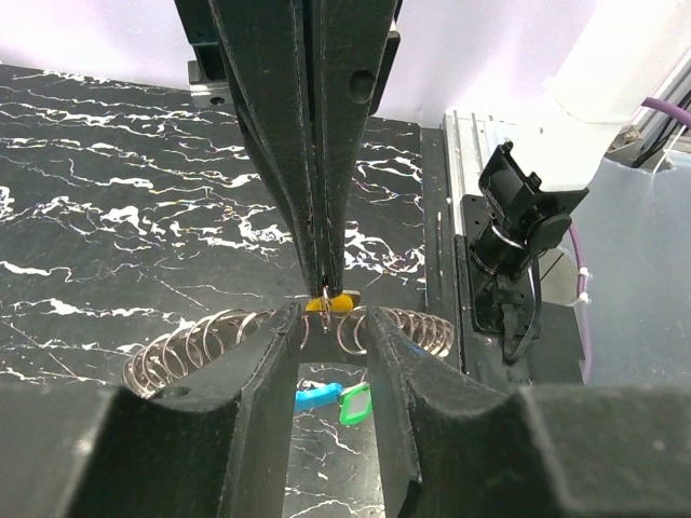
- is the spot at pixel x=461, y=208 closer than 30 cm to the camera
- no
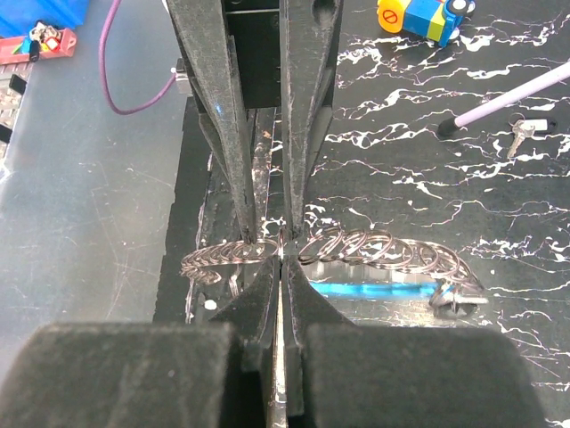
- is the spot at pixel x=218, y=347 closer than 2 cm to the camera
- no
